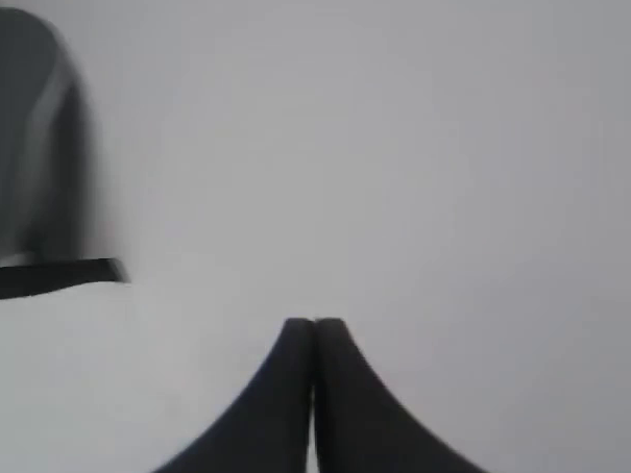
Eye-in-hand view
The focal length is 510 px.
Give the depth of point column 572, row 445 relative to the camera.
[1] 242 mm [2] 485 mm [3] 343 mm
2
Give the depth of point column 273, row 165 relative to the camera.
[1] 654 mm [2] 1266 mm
1
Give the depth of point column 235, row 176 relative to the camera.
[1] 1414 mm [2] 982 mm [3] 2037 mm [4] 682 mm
4
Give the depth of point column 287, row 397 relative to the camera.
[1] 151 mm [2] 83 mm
2
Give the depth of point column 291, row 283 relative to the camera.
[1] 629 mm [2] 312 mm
1
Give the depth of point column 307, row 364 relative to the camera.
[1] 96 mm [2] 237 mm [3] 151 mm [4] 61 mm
1
